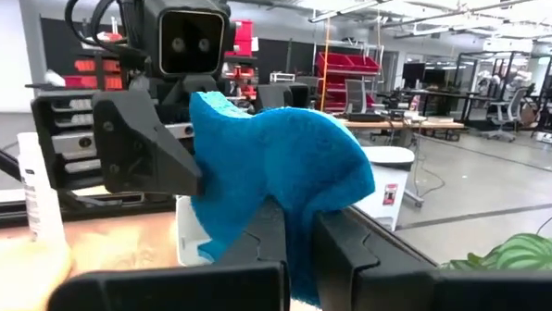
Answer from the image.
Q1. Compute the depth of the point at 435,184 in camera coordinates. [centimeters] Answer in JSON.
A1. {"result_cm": 335.8}

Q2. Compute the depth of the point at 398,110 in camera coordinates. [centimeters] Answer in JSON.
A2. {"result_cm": 272.1}

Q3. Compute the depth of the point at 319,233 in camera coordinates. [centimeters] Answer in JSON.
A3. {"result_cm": 8.2}

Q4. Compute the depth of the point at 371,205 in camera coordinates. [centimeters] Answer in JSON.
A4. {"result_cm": 213.5}

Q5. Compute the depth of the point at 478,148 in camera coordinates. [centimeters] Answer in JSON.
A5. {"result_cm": 506.8}

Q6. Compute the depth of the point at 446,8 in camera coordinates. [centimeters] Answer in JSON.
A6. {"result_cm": 509.7}

